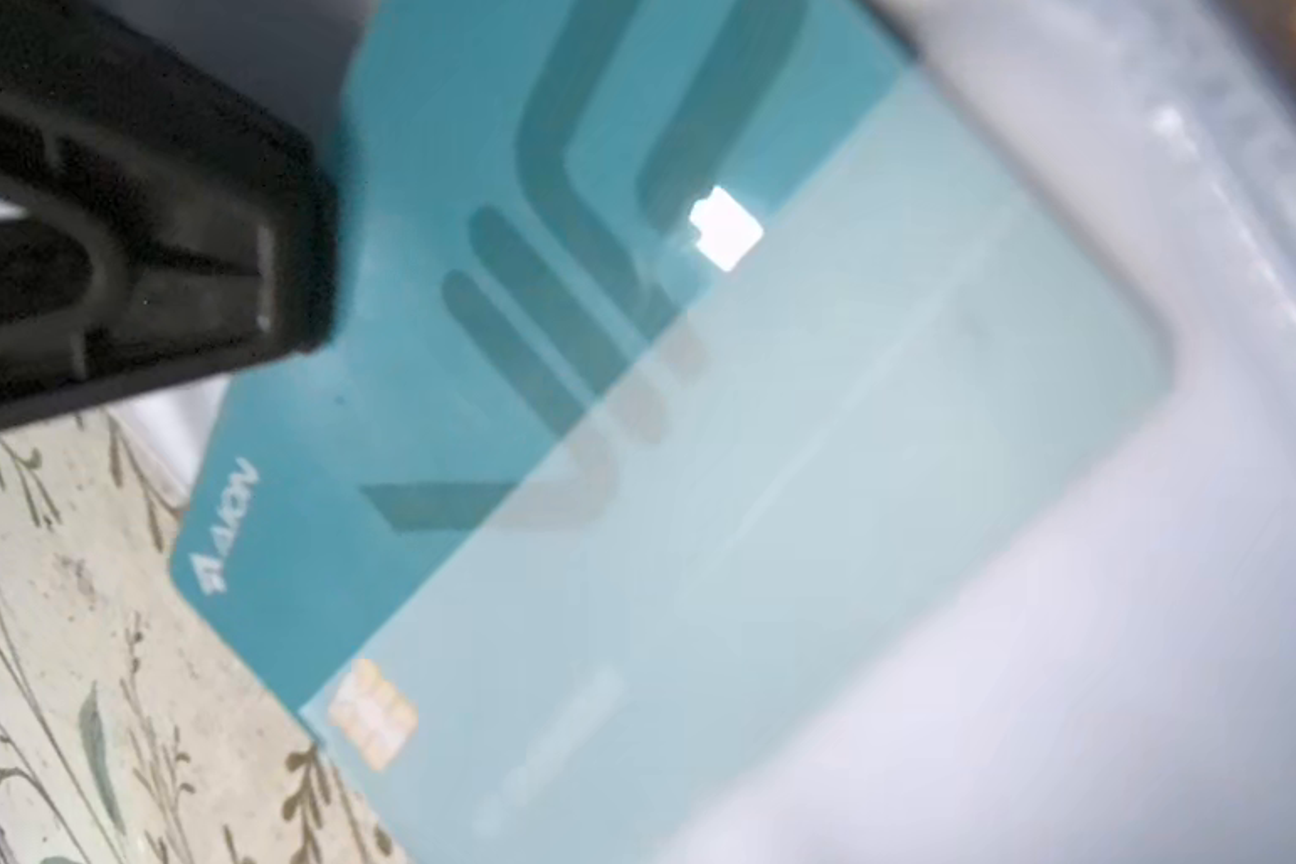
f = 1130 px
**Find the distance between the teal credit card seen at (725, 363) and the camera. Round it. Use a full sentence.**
The camera sees the teal credit card seen at (725, 363) at a depth of 7 cm.

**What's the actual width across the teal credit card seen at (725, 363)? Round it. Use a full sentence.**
The teal credit card seen at (725, 363) is approximately 6 cm in width.

